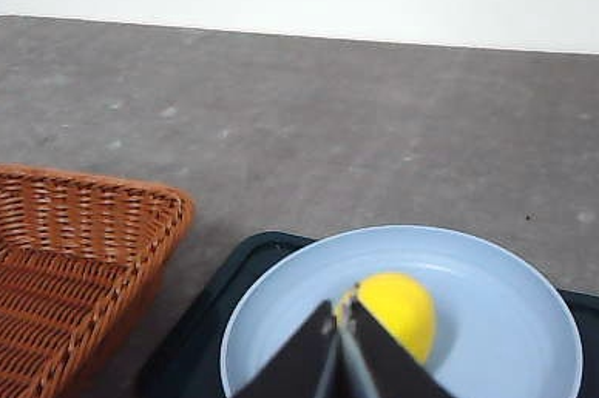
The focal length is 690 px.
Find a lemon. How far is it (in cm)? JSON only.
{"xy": [400, 303], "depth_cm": 37.3}
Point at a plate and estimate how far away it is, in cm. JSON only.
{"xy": [507, 344], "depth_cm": 40.2}
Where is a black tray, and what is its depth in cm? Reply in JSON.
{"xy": [181, 394], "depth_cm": 40.2}
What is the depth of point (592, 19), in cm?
70.2
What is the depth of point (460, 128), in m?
0.62
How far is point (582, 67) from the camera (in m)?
0.70
